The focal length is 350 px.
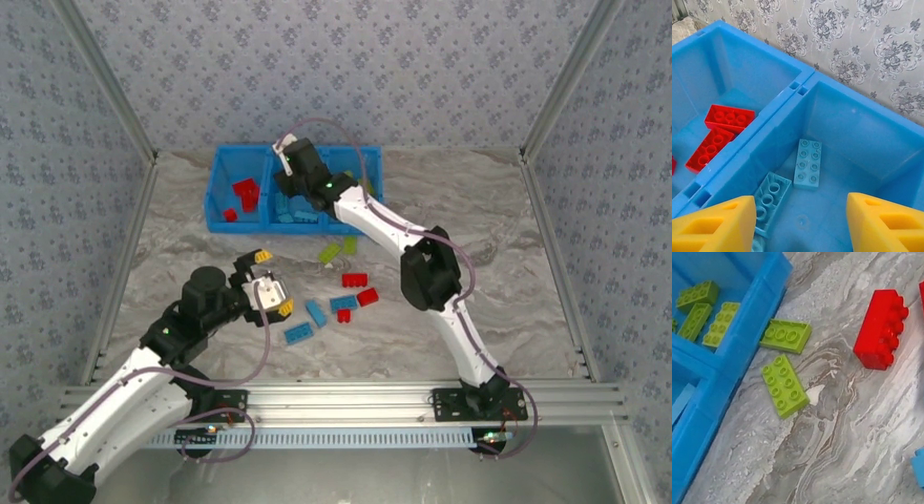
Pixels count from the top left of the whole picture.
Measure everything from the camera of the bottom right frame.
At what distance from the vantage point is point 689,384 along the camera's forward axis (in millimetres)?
381

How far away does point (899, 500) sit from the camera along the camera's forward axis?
0.259 m

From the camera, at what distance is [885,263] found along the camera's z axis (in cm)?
36.9

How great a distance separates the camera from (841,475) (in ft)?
0.944

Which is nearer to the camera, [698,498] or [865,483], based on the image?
[865,483]

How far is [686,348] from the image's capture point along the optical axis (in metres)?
0.328

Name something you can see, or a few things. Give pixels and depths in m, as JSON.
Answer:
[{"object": "bin", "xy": [696, 417], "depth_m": 0.330}]

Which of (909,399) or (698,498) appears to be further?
(698,498)

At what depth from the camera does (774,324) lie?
1.305 ft

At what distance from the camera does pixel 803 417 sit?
0.331m

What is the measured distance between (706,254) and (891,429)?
308 mm

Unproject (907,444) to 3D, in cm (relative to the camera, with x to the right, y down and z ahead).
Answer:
(8.1, 5.0, 27.4)

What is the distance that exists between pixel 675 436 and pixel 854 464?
0.162 meters

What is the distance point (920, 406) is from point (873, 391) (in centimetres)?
4.1

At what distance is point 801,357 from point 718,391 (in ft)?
0.300

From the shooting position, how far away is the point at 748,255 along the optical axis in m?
0.397

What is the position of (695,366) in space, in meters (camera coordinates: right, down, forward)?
(-0.099, -0.011, 0.330)

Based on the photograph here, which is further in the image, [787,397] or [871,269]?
[871,269]
